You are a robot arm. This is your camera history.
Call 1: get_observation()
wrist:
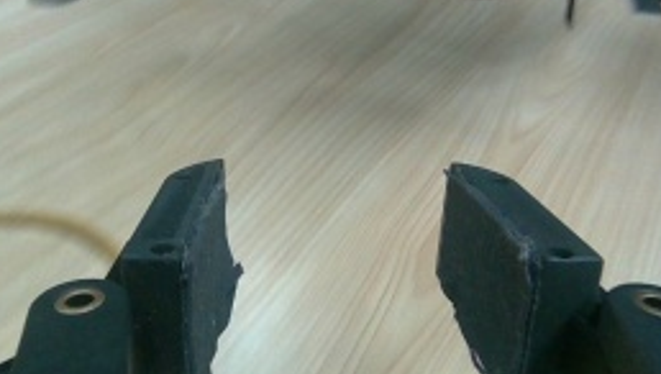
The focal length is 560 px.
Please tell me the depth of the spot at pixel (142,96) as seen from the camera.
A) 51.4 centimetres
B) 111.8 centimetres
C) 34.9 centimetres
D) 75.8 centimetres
C) 34.9 centimetres
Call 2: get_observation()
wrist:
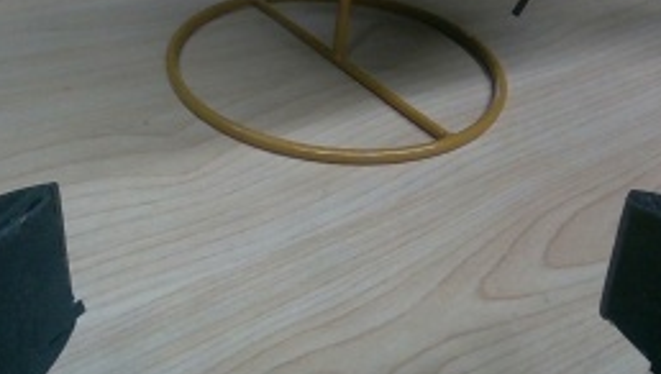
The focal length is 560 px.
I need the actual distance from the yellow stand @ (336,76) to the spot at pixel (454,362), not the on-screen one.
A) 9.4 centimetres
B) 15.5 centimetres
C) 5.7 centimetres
B) 15.5 centimetres
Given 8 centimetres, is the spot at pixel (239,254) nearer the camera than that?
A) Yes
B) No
B) No
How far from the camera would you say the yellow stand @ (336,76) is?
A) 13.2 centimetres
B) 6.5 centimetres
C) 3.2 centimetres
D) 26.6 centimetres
D) 26.6 centimetres
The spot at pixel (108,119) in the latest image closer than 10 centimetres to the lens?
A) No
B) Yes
A) No
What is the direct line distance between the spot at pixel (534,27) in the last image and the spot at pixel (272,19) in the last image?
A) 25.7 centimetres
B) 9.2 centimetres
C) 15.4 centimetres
C) 15.4 centimetres
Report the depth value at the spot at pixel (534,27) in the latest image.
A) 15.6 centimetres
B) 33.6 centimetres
B) 33.6 centimetres
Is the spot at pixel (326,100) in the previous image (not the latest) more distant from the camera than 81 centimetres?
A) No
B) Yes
A) No
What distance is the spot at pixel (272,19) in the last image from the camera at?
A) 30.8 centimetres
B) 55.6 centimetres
A) 30.8 centimetres
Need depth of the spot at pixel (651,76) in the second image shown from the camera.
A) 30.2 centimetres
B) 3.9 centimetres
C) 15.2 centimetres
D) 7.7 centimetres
A) 30.2 centimetres
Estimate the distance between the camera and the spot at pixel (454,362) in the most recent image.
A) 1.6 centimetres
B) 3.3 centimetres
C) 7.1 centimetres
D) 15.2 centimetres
D) 15.2 centimetres
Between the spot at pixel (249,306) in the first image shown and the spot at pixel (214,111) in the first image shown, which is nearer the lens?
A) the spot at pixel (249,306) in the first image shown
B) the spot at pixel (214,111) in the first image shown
A) the spot at pixel (249,306) in the first image shown
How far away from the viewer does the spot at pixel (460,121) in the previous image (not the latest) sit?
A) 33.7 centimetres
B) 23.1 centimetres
A) 33.7 centimetres
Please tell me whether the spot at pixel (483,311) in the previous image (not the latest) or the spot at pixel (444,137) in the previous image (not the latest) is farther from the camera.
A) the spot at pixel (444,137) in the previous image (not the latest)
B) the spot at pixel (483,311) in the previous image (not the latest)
A) the spot at pixel (444,137) in the previous image (not the latest)
